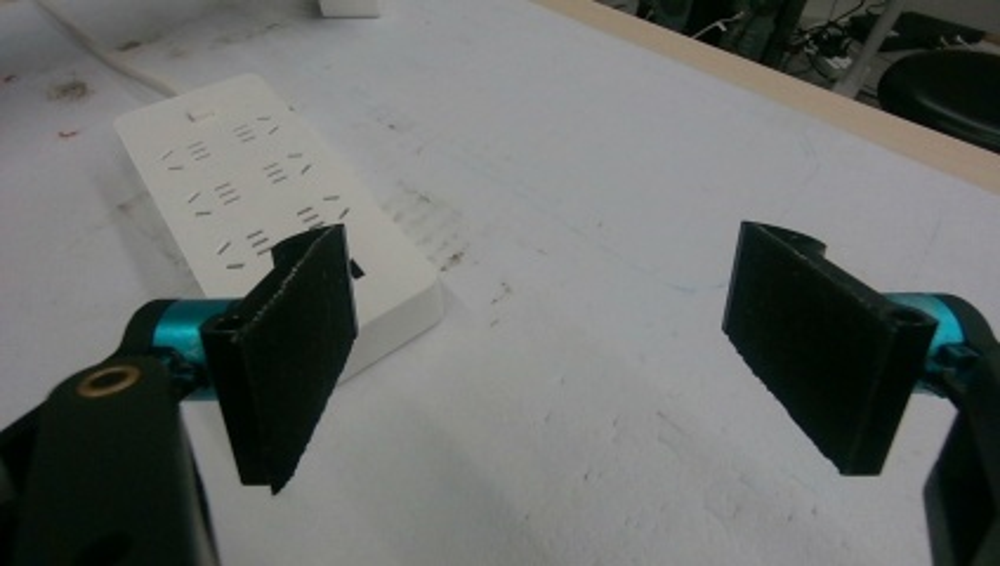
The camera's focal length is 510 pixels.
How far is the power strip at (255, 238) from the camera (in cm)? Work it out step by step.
Physical size ≈ 9.2 cm
Edge pixels: (202, 283), (345, 164)
Size in pixels = √((345 - 202)² + (283 - 164)²) = 186 px
Depth = focal length · physical size / size in pixels = 510 · 9.2 / 186 = 25.2 cm
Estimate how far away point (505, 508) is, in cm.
19.3
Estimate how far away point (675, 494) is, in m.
0.198
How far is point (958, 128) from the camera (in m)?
0.774
